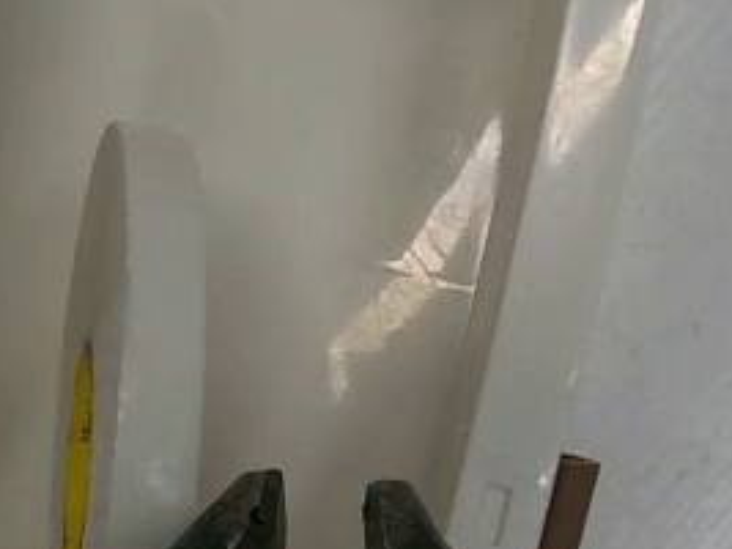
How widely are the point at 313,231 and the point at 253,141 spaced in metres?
0.024

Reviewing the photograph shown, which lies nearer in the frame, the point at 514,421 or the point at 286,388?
the point at 514,421

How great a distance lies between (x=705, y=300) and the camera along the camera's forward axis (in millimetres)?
231

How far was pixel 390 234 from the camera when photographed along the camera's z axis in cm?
23.5

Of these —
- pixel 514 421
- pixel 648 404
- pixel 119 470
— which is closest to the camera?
pixel 119 470

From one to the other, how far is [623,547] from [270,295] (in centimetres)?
9.4

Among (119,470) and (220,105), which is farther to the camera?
(220,105)

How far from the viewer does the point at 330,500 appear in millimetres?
230

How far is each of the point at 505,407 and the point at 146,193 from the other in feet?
0.198

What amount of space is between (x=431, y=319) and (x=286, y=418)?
0.038 m

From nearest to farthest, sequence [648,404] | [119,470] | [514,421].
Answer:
[119,470]
[514,421]
[648,404]

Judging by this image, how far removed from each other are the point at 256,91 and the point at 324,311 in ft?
0.165

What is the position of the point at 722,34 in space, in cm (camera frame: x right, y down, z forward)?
(7.6, -5.1, 23.6)

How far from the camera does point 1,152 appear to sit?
9.46 inches

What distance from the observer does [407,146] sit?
0.778 ft

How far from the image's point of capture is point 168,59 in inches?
9.50

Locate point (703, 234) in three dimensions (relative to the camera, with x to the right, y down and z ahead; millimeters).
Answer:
(72, -8, 233)

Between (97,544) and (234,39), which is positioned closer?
(97,544)

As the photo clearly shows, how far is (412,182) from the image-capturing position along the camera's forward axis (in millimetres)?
236

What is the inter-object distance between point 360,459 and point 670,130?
9.7cm

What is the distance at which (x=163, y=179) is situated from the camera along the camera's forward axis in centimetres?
13.6

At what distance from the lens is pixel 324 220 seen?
23.6cm

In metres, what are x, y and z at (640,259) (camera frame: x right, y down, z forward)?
(0.059, -0.003, 0.233)
